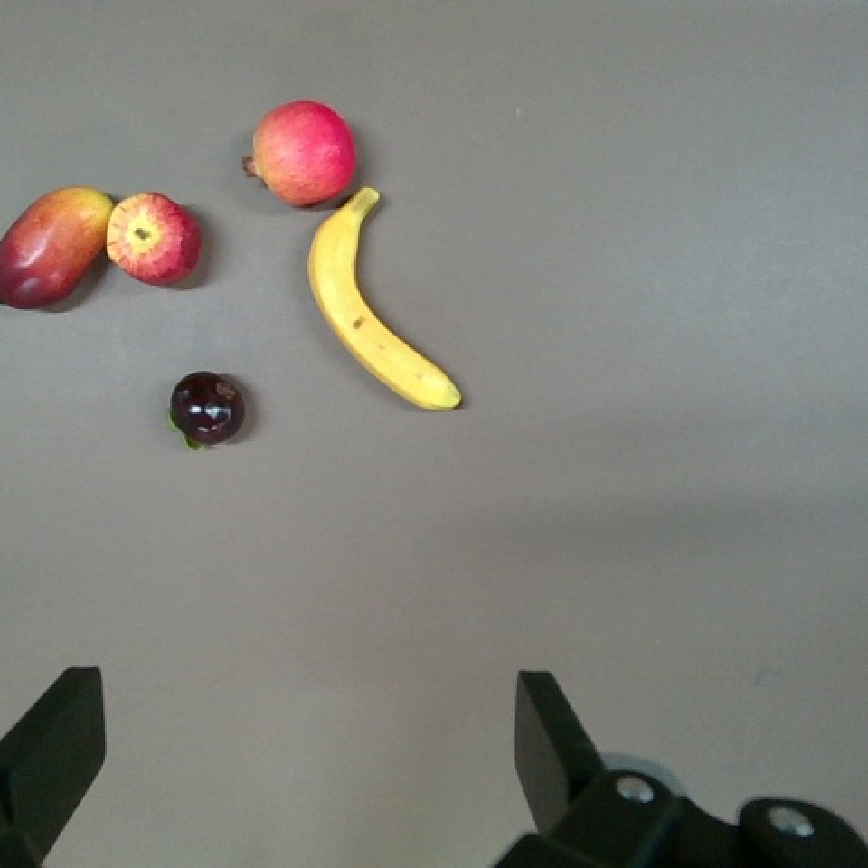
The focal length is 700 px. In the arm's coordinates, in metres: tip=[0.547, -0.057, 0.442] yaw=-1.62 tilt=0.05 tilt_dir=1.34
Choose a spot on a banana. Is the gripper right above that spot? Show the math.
Banana: pixel (357, 322)
Where the gripper would land: (369, 472)
Error right in the picture ≈ -0.006 m
Error up in the picture ≈ 0.126 m
Picture right, in the arm's axes = (cos(yaw), sin(yaw)) = (cos(-1.62), sin(-1.62)) = (-0.049, -0.999)
Picture up, in the arm's axes = (-sin(yaw), cos(yaw)) = (0.999, -0.049)
Move = error right × picture right + error up × picture up = -0.006 × (-0.049, -0.999) + 0.126 × (0.999, -0.049) = (0.126, 0.000) m
New position = tip + move = (0.547, -0.057) + (0.126, 0.000) = (0.673, -0.057) m
Length of the move = √(0.126² + 0.000²) = 0.126 m
Lined up (within 0.02 m)? 0.126 ≥ 0.02, so no
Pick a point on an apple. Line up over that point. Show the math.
Apple: pixel (152, 241)
Where the gripper would land: (369, 472)
Error right in the picture ≈ -0.159 m
Error up in the picture ≈ 0.188 m
Picture right, in the arm's axes = (cos(yaw), sin(yaw)) = (cos(-1.62), sin(-1.62)) = (-0.049, -0.999)
Picture up, in the arm's axes = (-sin(yaw), cos(yaw)) = (0.999, -0.049)
Move = error right × picture right + error up × picture up = -0.159 × (-0.049, -0.999) + 0.188 × (0.999, -0.049) = (0.196, 0.150) m
New position = tip + move = (0.547, -0.057) + (0.196, 0.150) = (0.743, 0.093) m
Length of the move = √(0.196² + 0.150²) = 0.247 m
Already lined up (within 0.02 m)? 0.247 ≥ 0.02, so no
